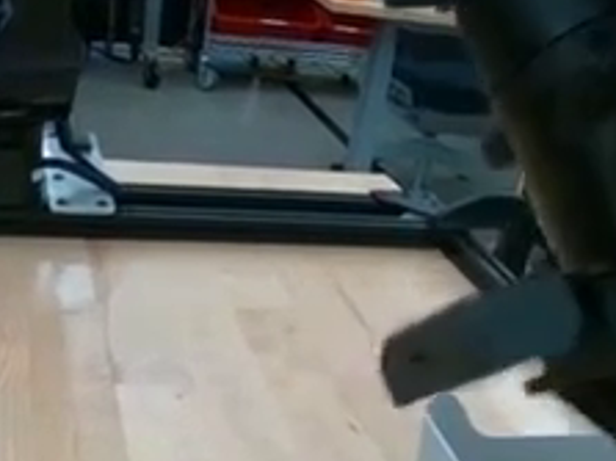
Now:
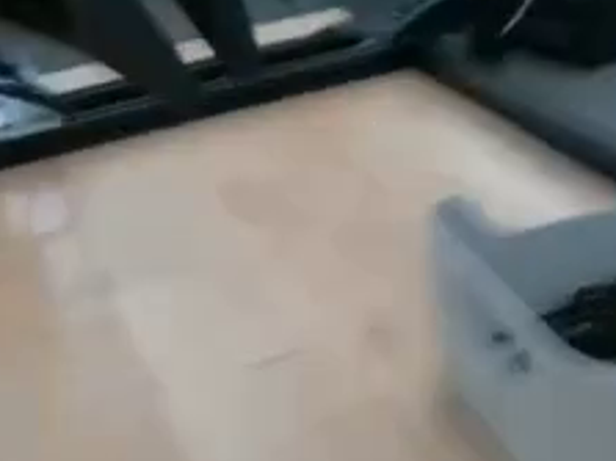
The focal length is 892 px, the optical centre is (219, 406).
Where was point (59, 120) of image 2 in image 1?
[112, 208]
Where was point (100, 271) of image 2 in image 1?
[112, 360]
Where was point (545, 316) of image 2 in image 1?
out of view
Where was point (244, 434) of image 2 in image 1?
out of view
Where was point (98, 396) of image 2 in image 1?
out of view
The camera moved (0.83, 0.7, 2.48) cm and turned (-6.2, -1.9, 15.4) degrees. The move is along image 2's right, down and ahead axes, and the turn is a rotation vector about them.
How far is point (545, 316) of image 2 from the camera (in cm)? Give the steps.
Same point in image 1: out of view, so can't triangulate
Depth ≈ 39.8 cm
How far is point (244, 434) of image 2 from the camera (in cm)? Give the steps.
Same point in image 1: out of view, so can't triangulate
Depth ≈ 38.7 cm
